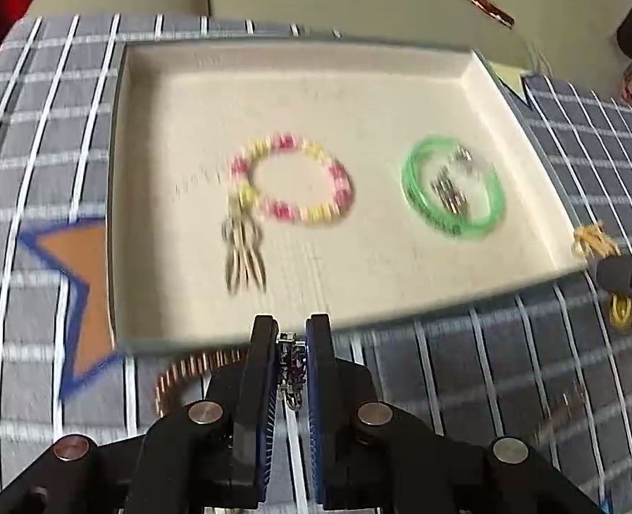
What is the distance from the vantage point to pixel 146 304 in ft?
0.695

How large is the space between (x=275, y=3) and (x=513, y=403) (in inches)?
21.99

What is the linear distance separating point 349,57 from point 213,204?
16.6 centimetres

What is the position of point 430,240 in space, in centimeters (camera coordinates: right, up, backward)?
(7.2, 1.0, -26.7)

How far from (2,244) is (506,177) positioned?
35.5 centimetres

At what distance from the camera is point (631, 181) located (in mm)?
361

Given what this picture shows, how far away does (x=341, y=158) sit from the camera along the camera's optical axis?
0.924 feet

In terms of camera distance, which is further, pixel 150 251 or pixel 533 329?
pixel 533 329

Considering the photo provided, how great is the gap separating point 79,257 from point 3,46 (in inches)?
9.11

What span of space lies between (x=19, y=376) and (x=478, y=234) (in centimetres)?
28.9

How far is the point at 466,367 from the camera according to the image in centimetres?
23.8

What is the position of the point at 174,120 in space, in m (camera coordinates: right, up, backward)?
(-0.094, 0.090, -0.269)

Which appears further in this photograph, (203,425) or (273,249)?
(273,249)

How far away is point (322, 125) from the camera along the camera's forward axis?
0.960 feet

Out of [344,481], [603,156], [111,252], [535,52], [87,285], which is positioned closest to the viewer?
[344,481]

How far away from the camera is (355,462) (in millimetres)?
70

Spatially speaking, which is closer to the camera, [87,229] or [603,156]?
[87,229]

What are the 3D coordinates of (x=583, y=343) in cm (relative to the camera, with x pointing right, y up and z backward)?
(18.9, -6.5, -26.2)

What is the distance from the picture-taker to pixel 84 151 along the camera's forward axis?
0.249 m

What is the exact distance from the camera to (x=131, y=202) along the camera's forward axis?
23.3 centimetres

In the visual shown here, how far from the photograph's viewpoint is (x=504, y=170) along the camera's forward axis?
12.46 inches

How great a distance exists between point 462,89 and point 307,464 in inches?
12.70

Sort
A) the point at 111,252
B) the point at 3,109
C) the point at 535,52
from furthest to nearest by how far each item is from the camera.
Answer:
the point at 535,52
the point at 3,109
the point at 111,252
